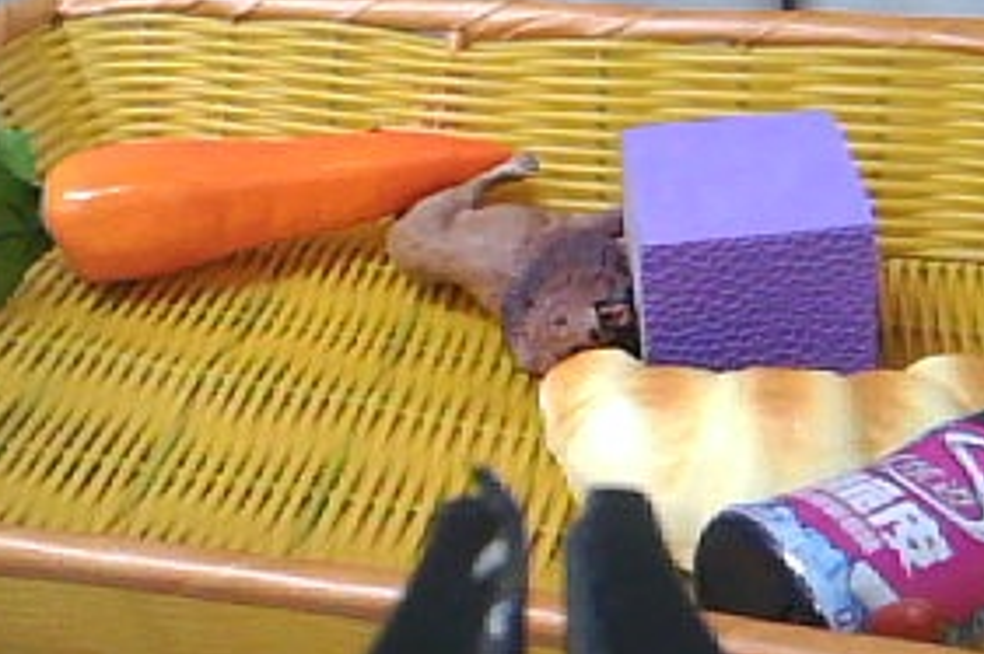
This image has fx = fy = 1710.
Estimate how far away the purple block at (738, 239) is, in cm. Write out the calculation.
True size ≈ 6.1 cm
Opposite edges: (628, 239), (877, 239)
Size in pixels = 877 - 628 = 249 px
Depth = focal length · true size / size in pixels = 1710 · 6.1 / 249 = 41.9 cm
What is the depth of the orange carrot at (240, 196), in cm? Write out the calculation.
True size ≈ 13.7 cm
Opposite edges: (48, 221), (510, 163)
Size in pixels = √((510 - 48)² + (221 - 163)²) = 466 px
Depth = focal length · true size / size in pixels = 1710 · 13.7 / 466 = 50.3 cm
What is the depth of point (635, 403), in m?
0.394
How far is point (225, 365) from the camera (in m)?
0.474
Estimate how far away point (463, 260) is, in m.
0.482
